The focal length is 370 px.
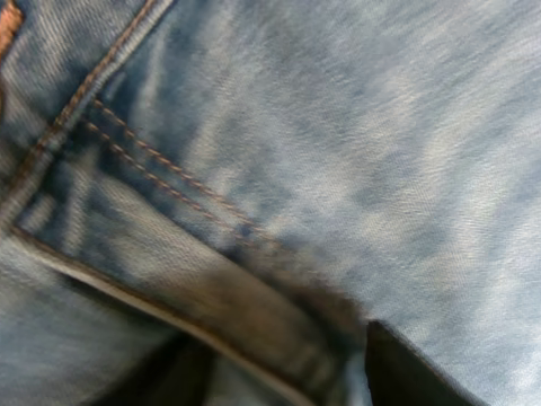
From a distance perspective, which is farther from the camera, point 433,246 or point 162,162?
point 433,246

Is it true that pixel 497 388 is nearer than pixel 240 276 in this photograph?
No

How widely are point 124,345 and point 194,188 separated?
39 mm

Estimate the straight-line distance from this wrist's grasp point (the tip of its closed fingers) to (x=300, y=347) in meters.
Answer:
0.005

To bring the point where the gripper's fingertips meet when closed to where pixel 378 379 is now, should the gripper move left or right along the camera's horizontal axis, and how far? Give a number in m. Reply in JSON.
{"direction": "right", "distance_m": 0.018}

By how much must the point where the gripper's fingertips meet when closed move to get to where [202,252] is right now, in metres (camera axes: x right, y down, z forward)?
(-0.020, -0.023, -0.009)

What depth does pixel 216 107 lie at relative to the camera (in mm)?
84

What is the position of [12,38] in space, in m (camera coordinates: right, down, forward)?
(-0.050, -0.032, 0.074)

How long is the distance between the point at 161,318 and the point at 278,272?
0.096ft

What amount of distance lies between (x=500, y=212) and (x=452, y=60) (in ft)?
0.17

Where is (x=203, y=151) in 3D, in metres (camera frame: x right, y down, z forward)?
(-0.015, -0.012, 0.084)

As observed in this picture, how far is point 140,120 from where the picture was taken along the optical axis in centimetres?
8.0

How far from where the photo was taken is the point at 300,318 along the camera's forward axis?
0.10m

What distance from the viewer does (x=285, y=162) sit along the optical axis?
90 millimetres

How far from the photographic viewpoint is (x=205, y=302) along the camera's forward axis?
0.283 feet

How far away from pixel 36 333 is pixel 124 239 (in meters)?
0.03

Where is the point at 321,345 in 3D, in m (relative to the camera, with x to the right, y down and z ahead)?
(0.014, 0.038, 0.096)

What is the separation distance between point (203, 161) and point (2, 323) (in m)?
0.05

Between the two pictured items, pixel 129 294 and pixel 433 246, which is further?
pixel 433 246

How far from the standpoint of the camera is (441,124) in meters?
0.10

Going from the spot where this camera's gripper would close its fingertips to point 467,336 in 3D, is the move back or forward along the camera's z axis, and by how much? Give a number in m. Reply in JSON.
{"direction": "forward", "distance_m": 0.022}

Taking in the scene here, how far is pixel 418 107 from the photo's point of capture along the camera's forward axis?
102mm

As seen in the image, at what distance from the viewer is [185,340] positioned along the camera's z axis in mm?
78

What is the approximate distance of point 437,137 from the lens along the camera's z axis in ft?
0.34

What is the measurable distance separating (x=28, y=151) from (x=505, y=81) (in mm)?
127
